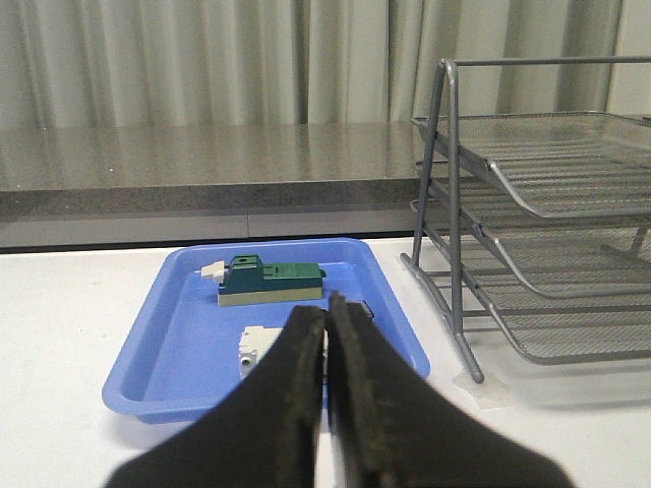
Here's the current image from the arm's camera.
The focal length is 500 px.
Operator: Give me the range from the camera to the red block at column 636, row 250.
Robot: not in this picture
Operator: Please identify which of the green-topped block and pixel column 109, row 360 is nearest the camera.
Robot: pixel column 109, row 360
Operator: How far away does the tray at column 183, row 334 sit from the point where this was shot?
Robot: 51.6 centimeters
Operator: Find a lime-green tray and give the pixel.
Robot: not in the image
